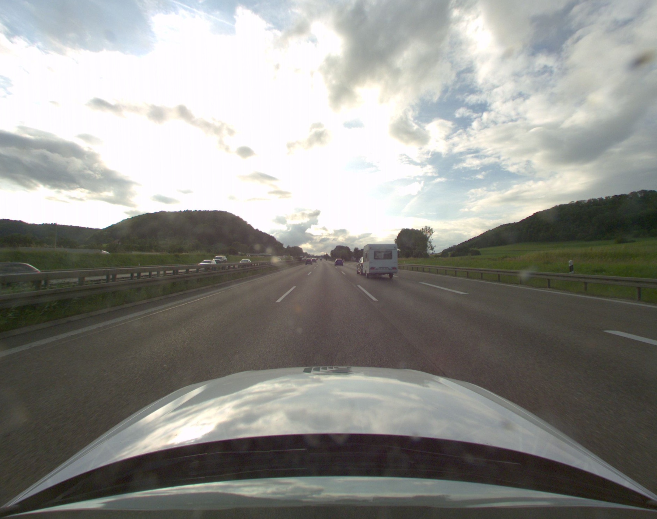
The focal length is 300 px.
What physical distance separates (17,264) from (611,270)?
4599 centimetres

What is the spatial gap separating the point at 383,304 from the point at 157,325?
6314 millimetres

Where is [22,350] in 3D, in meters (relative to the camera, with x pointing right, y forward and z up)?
(-5.31, 5.05, -1.56)

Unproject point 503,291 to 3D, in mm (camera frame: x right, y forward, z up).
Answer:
(7432, 12745, -1347)

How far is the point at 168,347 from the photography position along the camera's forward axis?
5196 millimetres

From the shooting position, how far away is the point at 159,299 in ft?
37.2

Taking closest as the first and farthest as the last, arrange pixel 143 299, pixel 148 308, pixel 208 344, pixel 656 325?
pixel 208 344
pixel 656 325
pixel 148 308
pixel 143 299

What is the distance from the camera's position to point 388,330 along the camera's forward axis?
6.23 metres

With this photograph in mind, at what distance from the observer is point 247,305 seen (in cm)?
971

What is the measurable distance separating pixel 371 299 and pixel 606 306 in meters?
6.82

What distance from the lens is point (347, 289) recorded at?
1438 cm

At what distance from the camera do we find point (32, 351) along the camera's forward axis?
4.94m

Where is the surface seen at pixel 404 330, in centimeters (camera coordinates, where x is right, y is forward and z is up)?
(155, 611, -145)

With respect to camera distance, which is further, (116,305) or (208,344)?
(116,305)

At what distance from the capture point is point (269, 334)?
19.7 ft

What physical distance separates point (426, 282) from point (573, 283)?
6.87 meters

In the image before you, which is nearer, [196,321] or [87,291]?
[196,321]

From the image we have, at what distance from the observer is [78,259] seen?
112ft

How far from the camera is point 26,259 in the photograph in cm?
2798

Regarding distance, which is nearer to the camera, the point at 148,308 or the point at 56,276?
the point at 56,276

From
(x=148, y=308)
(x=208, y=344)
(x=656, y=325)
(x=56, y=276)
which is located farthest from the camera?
(x=148, y=308)

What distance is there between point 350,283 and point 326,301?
23.7ft

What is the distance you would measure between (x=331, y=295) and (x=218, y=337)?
6.94 m
